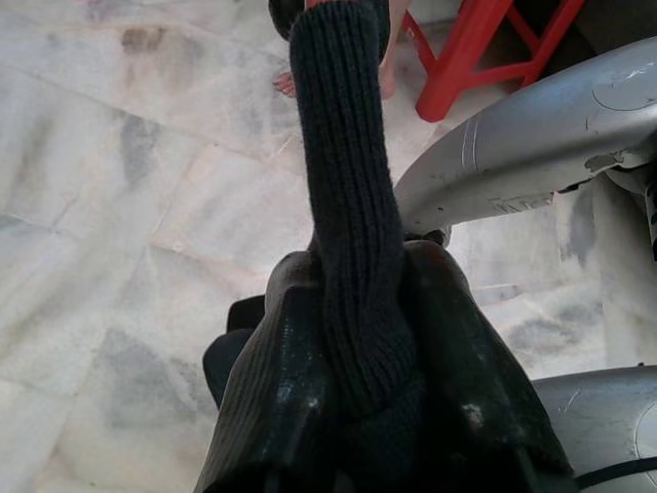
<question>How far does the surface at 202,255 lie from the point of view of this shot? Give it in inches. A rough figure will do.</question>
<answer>33 inches</answer>
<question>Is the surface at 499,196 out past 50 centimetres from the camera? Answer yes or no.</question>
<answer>no</answer>
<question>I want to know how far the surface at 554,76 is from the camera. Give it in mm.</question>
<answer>322 millimetres</answer>
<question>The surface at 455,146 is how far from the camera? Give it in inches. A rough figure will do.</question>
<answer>14 inches</answer>
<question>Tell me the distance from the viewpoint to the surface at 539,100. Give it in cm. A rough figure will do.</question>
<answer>31 centimetres</answer>
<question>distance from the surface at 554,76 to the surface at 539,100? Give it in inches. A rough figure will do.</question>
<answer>1 inch</answer>
